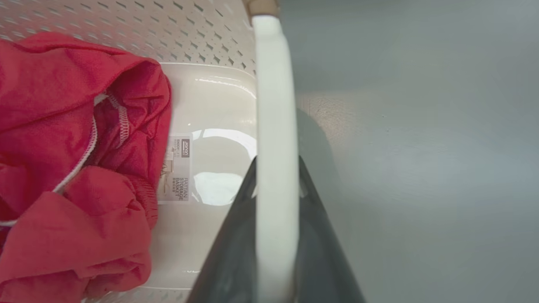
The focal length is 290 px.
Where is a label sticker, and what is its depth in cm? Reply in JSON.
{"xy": [175, 181], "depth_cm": 22.9}
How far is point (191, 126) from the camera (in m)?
0.233
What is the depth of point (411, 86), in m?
0.243
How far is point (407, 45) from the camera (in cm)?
24.9
